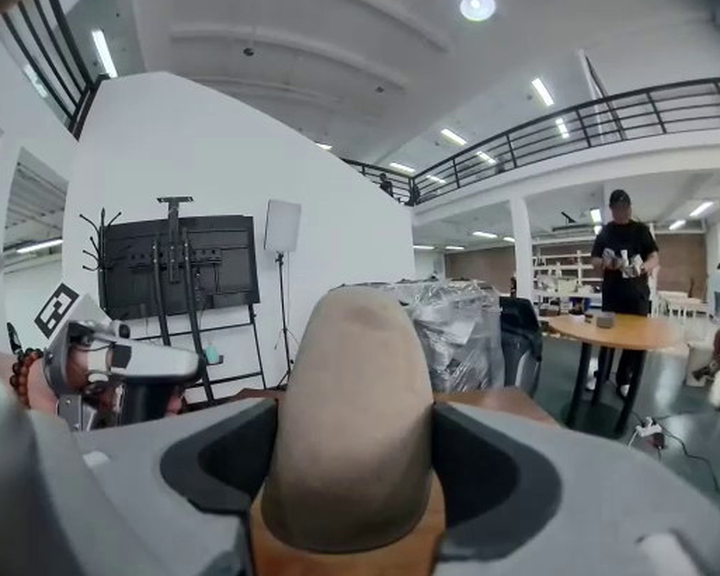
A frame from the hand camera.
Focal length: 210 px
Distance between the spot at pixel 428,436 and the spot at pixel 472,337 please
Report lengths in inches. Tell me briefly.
~31.0 in
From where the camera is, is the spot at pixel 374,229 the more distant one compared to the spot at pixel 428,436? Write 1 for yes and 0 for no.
1
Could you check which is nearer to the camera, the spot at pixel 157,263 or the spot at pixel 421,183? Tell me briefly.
The spot at pixel 157,263 is closer.
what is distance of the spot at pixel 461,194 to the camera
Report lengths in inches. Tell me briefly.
Depth: 142.0 in.
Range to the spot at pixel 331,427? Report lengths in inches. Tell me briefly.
2.7 in from the camera.
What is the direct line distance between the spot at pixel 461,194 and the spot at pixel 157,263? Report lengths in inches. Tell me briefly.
~172.3 in
